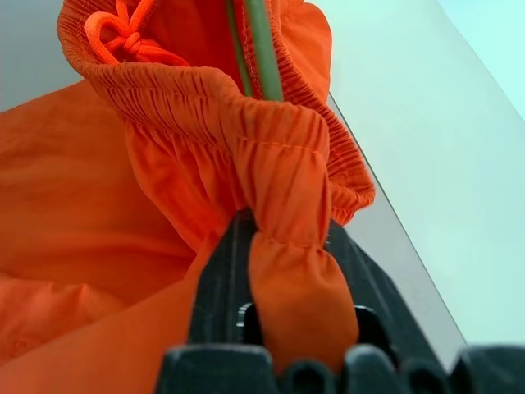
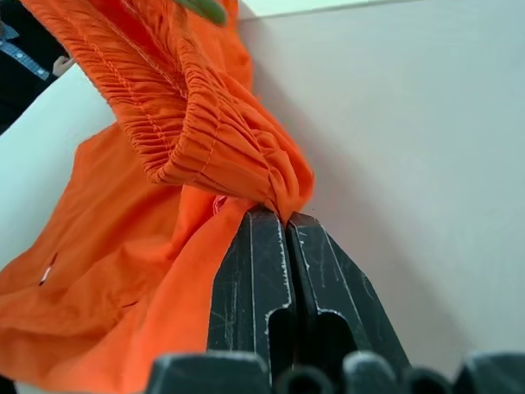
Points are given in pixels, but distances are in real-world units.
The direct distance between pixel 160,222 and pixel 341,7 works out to 0.257 m.
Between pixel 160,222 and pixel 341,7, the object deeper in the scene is pixel 341,7.
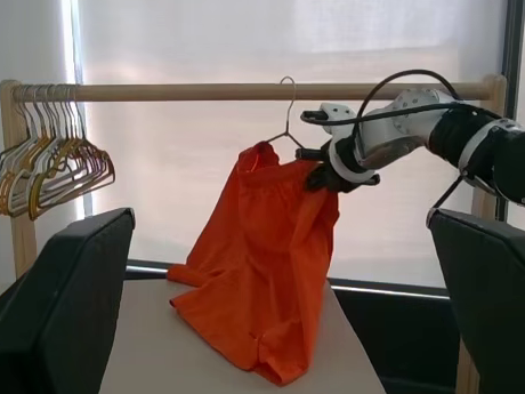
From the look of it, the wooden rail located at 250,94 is 0.675 m from the camera.
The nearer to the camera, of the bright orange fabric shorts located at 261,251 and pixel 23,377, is pixel 23,377.
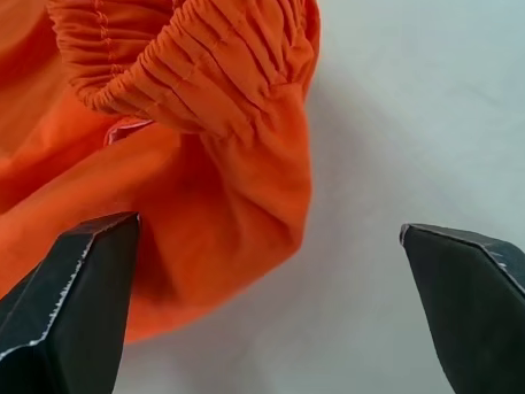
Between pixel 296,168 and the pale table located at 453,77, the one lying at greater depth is the pale table located at 453,77.
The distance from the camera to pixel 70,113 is 0.130 m.
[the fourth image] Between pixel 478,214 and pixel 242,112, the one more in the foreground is pixel 242,112.
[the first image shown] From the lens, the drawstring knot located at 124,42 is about 0.126 m away.
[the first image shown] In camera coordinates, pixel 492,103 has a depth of 0.457 m.
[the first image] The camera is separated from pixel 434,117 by 0.404 m.
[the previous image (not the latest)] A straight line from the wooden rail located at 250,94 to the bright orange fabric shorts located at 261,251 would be 0.236 m long.
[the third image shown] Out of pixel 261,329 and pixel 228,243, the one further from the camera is pixel 228,243.
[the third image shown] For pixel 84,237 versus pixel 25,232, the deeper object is pixel 25,232.
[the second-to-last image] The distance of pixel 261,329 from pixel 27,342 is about 0.515 m.
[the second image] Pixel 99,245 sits 0.239 m from the camera.
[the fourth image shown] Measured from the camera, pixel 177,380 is 0.118 m away.
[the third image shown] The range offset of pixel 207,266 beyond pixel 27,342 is 0.687 m.
